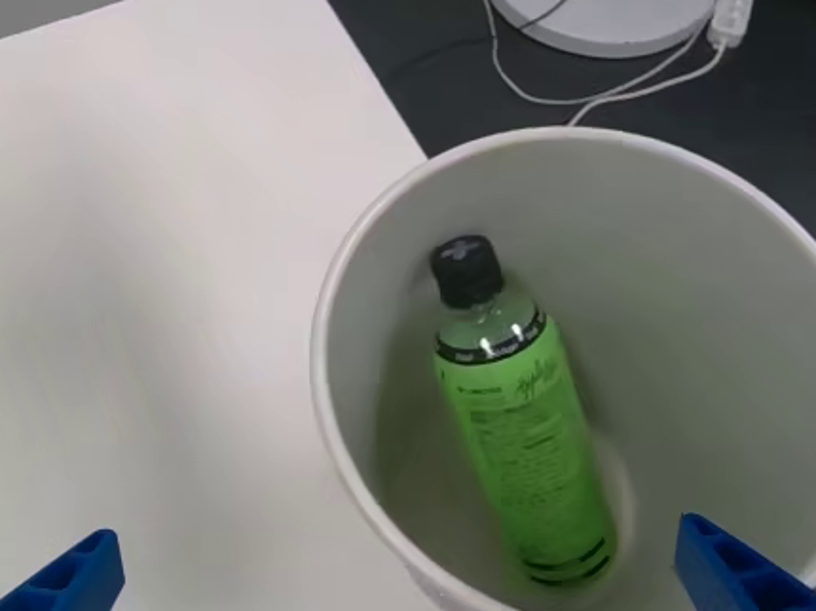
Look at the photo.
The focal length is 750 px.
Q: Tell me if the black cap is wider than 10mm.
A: Yes
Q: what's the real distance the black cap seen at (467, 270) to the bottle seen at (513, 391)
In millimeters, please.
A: I'd say 60mm.
